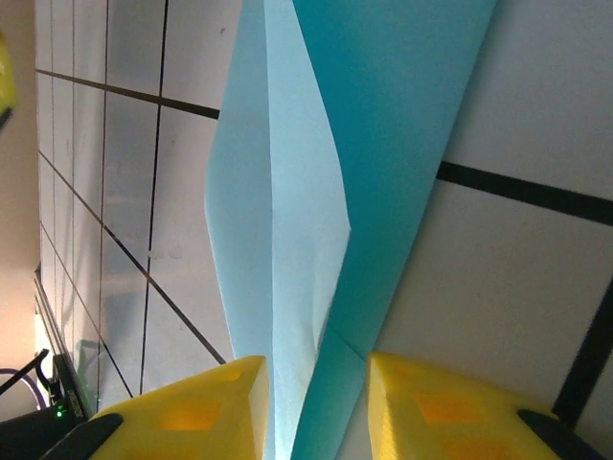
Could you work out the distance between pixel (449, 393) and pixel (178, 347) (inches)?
6.3

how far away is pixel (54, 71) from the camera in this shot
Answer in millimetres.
391

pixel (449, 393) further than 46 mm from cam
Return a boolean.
true

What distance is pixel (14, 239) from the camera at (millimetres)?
574

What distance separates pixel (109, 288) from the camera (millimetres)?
287

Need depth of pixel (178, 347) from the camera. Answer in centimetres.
19.7

